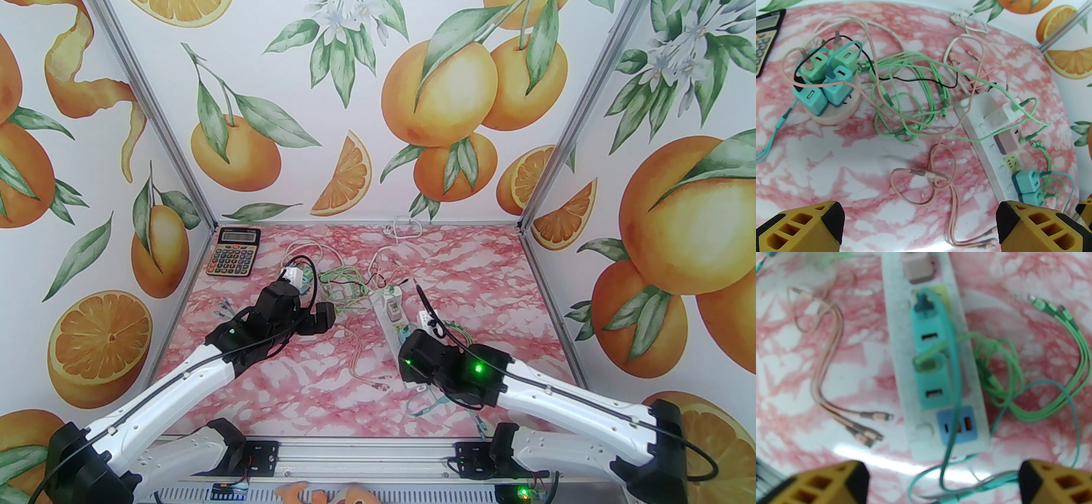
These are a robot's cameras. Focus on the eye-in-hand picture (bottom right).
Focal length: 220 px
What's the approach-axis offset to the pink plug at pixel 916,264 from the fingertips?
5.7 inches
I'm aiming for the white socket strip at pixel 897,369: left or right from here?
left
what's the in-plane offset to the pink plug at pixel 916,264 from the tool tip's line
1.1 inches left and 3.6 inches up
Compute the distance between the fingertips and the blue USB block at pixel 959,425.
4.1 inches
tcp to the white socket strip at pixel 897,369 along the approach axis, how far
4.9 inches
